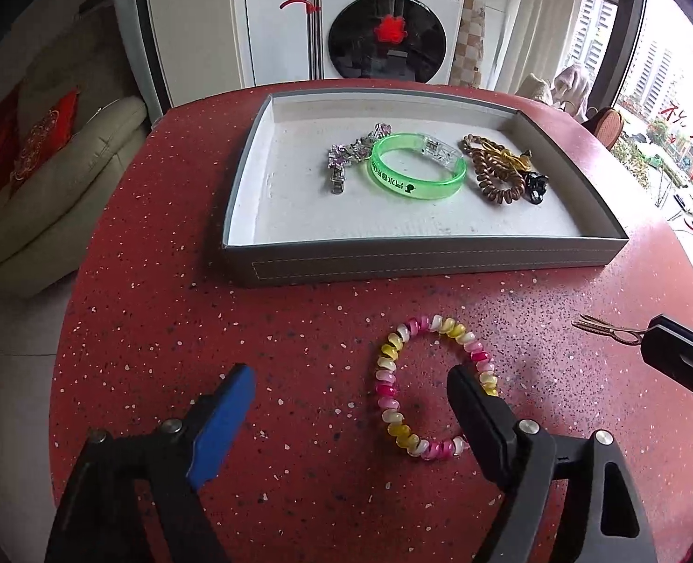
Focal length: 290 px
From the camera's viewpoint, the closer of pixel [333, 114] and pixel [341, 309] is pixel [341, 309].
Pixel [300, 147] appears at a camera distance of 234 millimeters.
Looking through the camera, pixel [449, 112] is about 266 millimeters away.
The distance from the camera to pixel [442, 430] is 117 millimeters.
When pixel [367, 141] and pixel [447, 252] are compared by distance to the camera, the closer is pixel [447, 252].
Pixel [449, 112] and pixel [333, 114] are 128 millimeters apart.
